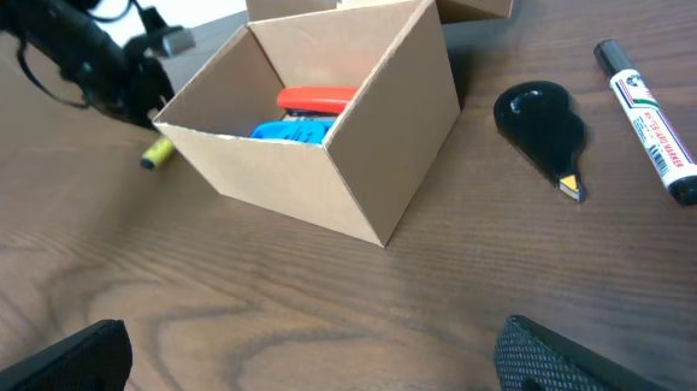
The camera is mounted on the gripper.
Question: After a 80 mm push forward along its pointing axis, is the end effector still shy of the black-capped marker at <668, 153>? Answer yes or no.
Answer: Yes.

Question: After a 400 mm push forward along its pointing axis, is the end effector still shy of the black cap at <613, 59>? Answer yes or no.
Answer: No.

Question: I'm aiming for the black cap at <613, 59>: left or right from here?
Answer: right

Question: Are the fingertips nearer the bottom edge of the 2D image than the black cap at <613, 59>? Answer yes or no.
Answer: Yes.

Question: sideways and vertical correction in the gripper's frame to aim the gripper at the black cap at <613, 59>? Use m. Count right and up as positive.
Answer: (+0.203, +0.052)

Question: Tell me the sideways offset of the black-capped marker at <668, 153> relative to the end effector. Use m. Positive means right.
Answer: +0.188

